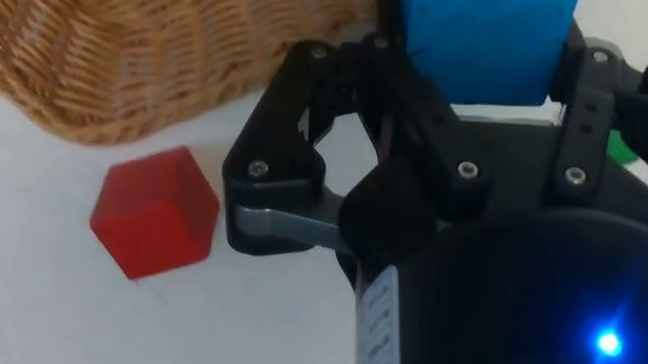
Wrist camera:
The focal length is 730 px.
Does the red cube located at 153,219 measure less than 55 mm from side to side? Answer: nope
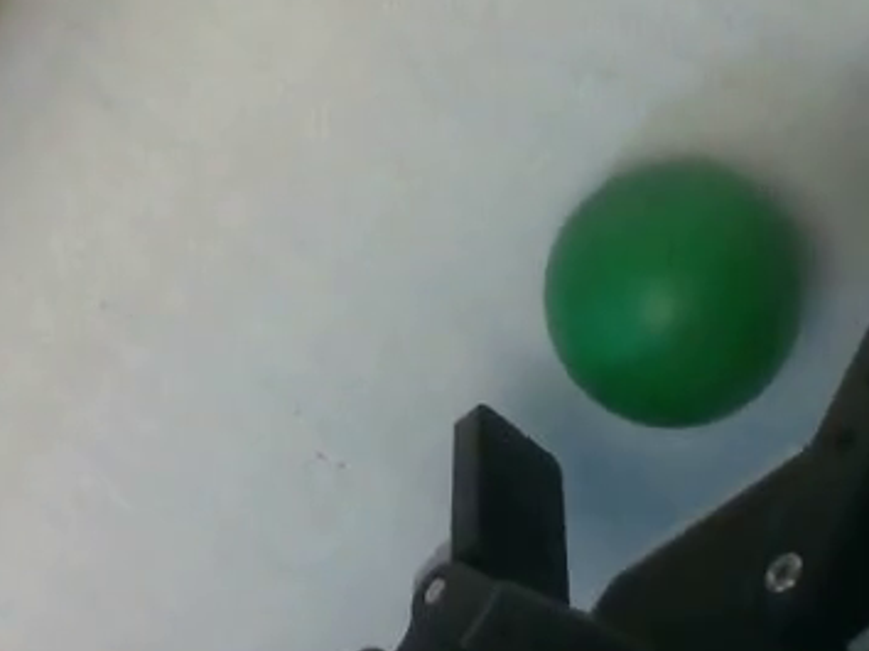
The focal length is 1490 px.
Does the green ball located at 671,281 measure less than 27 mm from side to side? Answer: nope
